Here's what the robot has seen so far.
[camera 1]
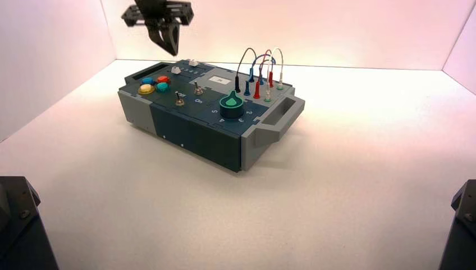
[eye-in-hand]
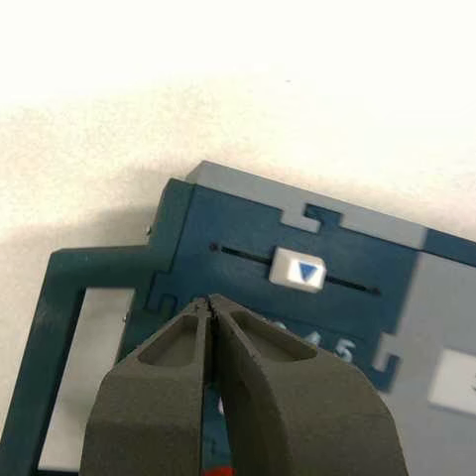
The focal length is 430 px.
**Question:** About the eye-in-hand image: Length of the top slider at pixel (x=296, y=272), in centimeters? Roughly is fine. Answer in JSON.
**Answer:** {"result_cm": 2}

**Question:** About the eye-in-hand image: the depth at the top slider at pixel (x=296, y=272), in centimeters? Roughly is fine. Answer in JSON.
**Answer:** {"result_cm": 17}

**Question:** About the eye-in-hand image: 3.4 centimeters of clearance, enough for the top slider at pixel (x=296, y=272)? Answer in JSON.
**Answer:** {"result": true}

